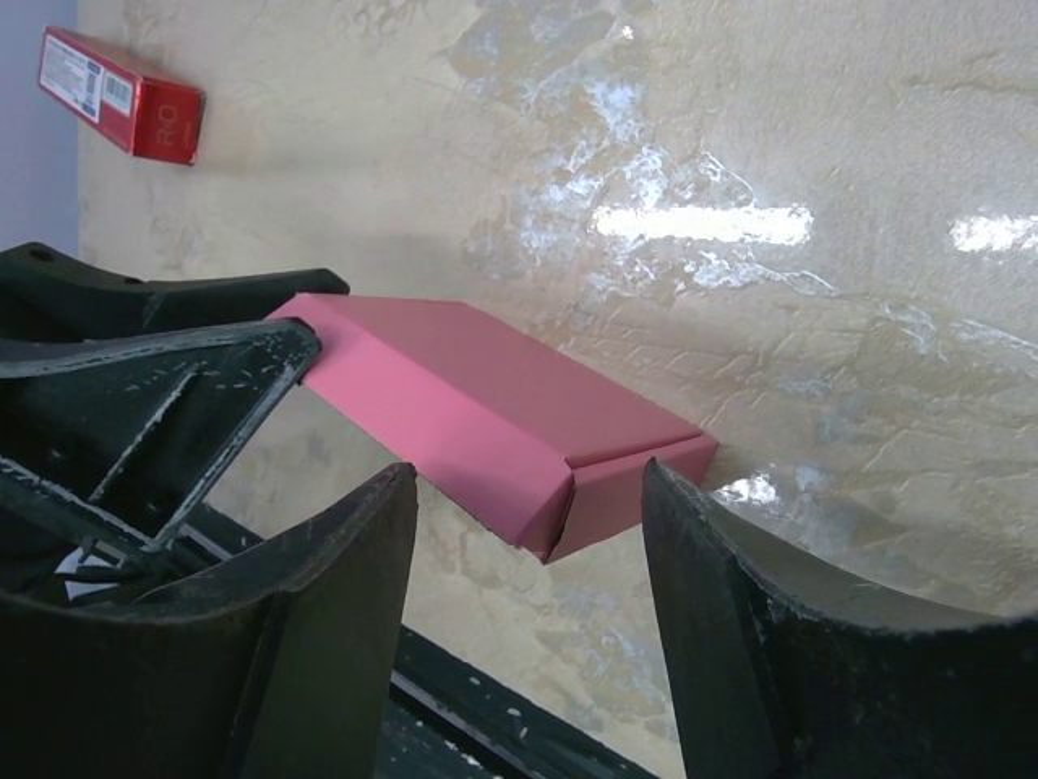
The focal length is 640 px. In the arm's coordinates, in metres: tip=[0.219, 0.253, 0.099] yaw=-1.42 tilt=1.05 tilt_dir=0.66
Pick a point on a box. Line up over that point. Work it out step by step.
Box: pixel (539, 445)
Going straight down, the gripper lands at: (530, 475)
Gap right in the image ≈ -0.001 m
Gap up in the image ≈ 0.006 m
Image right, in the arm's axes = (cos(yaw), sin(yaw)) = (cos(-1.42), sin(-1.42)) = (0.150, -0.989)
Image up, in the arm's axes = (-sin(yaw), cos(yaw)) = (0.989, 0.150)
Move = gap right × image right + gap up × image up = -0.001 × (0.150, -0.989) + 0.006 × (0.989, 0.150) = (0.006, 0.002) m
Target = tip + move = (0.219, 0.253) + (0.006, 0.002) = (0.225, 0.255) m
Length of the move = √(0.006² + 0.002²) = 0.006 m
Lined up before the move (within 0.02 m)? 0.006 < 0.02, so yes
